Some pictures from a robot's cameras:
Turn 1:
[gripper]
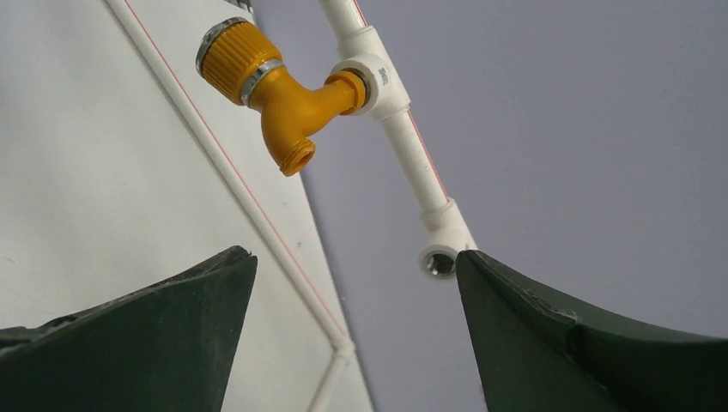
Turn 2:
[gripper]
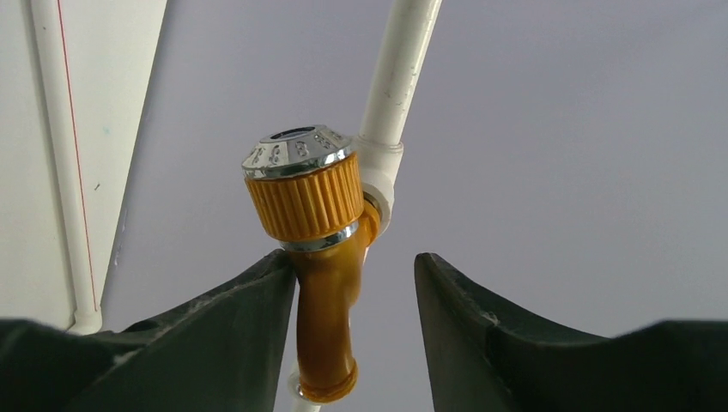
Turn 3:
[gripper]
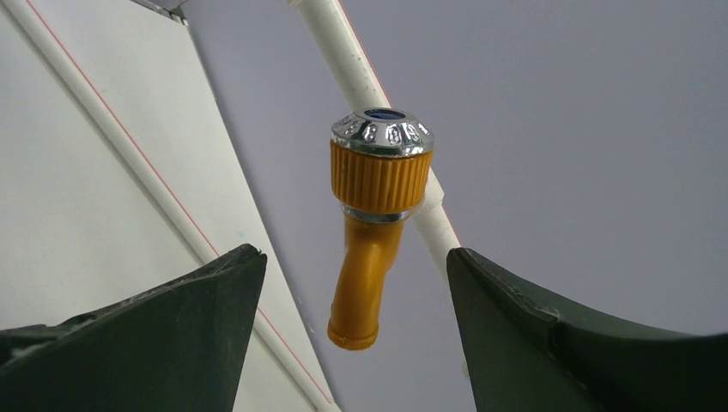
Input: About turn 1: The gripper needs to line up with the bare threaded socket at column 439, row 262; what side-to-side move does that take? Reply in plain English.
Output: The side-to-side move that centers the gripper on the bare threaded socket at column 439, row 262 is 2.5 inches right.
